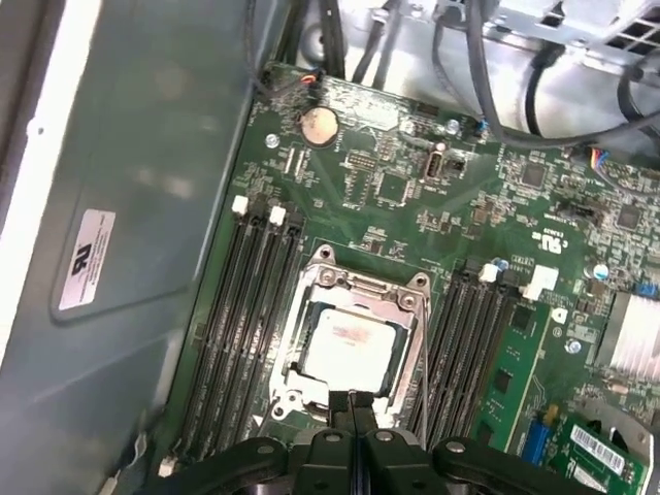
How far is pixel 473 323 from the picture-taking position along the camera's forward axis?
0.23 meters

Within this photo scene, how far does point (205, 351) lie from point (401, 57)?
205mm

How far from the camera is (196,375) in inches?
9.00

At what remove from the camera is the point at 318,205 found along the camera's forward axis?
0.23 metres

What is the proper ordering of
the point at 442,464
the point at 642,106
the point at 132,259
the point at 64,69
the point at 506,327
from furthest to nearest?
1. the point at 642,106
2. the point at 506,327
3. the point at 132,259
4. the point at 442,464
5. the point at 64,69

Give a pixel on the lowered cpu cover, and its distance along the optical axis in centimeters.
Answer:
(361, 292), 22.4 centimeters

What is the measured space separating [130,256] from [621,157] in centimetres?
26.5

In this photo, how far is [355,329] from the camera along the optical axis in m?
0.22

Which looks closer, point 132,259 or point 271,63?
point 132,259

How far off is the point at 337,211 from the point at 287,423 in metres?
0.12

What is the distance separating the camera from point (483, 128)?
0.683 feet

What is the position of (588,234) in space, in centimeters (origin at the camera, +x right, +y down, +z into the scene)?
(14.6, -1.0, 22.7)

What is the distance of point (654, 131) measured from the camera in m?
0.22

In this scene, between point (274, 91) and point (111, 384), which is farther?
point (274, 91)

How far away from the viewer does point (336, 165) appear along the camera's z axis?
0.23m

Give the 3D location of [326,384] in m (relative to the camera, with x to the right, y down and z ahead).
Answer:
(-0.001, 0.072, 0.224)

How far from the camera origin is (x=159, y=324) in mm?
194

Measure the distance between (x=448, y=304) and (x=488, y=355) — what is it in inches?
1.42
